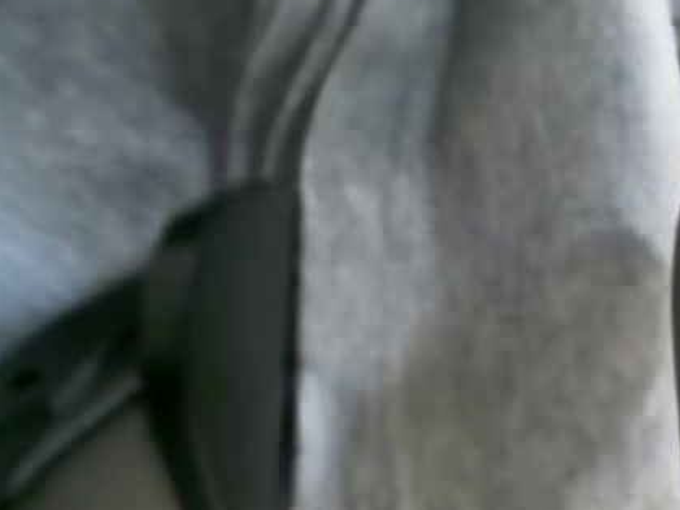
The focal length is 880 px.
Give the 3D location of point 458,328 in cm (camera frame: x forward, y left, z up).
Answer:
(12.1, -1.7, -1.0)

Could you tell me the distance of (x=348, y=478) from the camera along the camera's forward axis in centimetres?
11.9

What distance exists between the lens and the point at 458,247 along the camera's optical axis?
4.80 inches

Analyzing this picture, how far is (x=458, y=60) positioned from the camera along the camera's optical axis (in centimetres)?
12.2

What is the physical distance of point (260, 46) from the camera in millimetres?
118

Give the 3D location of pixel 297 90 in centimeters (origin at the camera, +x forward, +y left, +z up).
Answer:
(11.9, 0.5, 2.1)

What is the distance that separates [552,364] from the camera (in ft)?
0.390

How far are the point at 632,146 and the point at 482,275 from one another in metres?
0.027

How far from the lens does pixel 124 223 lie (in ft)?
0.392

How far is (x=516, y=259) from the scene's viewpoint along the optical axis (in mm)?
120

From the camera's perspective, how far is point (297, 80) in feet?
0.390

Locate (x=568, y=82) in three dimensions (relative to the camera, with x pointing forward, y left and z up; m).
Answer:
(0.117, -0.031, 0.023)

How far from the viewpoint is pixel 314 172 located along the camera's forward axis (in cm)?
12.0
